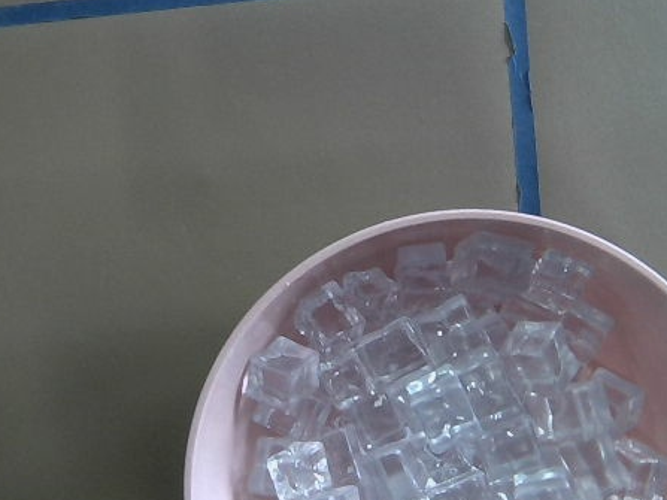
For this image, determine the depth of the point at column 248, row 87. 33.9 cm
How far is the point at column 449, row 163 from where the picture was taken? 34.0 cm
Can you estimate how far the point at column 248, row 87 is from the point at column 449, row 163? 10.6 cm
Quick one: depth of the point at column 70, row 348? 34.6 cm
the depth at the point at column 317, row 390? 29.0 cm
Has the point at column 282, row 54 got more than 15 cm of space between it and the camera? Yep
